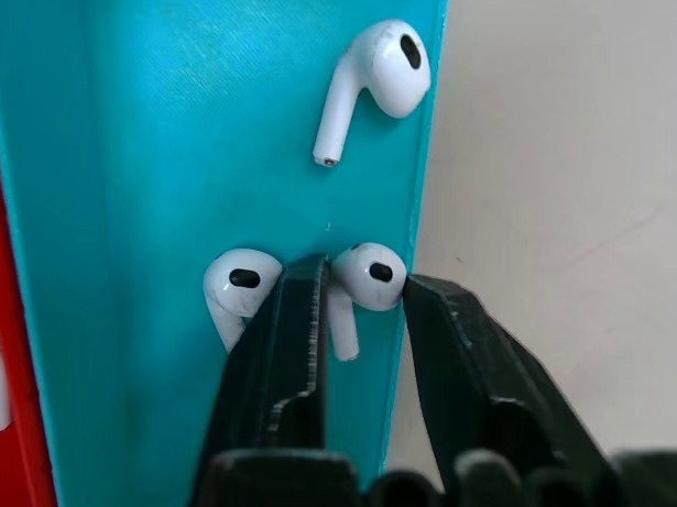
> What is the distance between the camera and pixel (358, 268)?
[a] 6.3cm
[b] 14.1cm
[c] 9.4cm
c
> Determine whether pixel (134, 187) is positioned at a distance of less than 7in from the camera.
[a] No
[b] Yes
b
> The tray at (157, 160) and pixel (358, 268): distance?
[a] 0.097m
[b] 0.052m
b
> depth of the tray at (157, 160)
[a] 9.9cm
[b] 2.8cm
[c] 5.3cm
a
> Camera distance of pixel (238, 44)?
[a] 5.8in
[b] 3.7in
b
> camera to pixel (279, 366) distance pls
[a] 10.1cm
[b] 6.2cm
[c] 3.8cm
b
